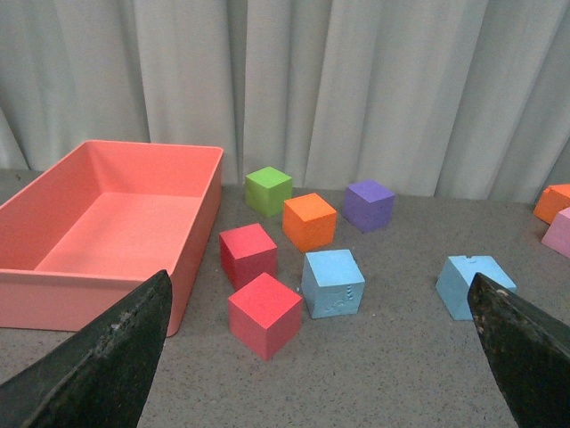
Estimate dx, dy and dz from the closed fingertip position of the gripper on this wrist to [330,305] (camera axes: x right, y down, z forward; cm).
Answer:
(4.8, 8.4, 33.3)

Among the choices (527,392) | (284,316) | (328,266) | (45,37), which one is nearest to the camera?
(527,392)

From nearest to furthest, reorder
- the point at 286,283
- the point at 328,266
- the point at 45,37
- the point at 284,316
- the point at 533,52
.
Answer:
the point at 284,316 < the point at 328,266 < the point at 286,283 < the point at 533,52 < the point at 45,37

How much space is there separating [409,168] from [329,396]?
47.1cm

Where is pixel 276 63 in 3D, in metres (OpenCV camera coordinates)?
(-0.013, -0.255, 0.581)

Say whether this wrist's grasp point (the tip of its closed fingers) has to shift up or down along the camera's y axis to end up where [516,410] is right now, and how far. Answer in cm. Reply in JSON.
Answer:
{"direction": "down", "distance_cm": 2.3}

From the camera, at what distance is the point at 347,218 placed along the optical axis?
63.3 centimetres

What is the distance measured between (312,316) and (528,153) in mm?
563

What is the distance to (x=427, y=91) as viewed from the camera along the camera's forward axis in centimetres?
60.4

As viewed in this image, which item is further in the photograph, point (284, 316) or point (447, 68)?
point (447, 68)

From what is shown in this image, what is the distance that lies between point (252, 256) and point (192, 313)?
102 millimetres

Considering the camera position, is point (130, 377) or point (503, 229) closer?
point (130, 377)

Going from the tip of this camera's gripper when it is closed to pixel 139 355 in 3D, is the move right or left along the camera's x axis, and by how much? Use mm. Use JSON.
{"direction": "left", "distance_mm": 42}

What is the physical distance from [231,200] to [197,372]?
0.359 m

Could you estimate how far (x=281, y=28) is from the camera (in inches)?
21.83

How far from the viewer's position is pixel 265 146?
0.672 m

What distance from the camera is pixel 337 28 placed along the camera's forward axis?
0.543 metres

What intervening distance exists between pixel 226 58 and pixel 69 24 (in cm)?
25.1

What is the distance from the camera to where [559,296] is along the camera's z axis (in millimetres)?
506

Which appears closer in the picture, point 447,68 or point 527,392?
point 527,392

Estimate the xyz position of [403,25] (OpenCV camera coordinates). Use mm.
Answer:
(188, -308, 560)

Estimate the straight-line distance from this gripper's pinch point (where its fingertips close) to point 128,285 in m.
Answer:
0.298

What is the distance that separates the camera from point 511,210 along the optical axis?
70.1cm

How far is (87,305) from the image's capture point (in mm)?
372

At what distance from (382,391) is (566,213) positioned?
1.490 ft

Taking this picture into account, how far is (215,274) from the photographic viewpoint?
50.2cm

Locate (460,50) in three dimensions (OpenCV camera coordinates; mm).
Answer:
(282, -271, 566)
